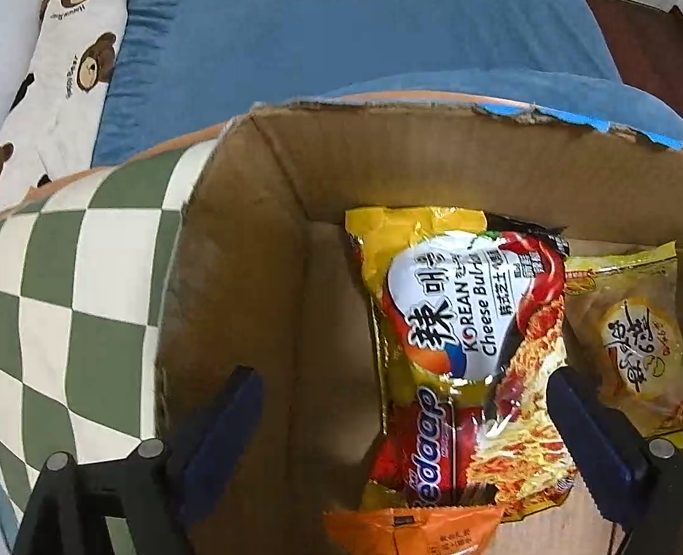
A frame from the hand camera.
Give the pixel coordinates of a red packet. (419, 453)
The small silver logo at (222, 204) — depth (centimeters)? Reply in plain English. I can't find the small silver logo in this picture.
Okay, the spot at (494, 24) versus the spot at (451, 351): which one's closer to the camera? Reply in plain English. Between the spot at (494, 24) and the spot at (451, 351), the one more in the foreground is the spot at (451, 351).
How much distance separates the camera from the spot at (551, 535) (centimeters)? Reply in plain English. The camera's distance to the spot at (551, 535) comes out to 15.8 cm.
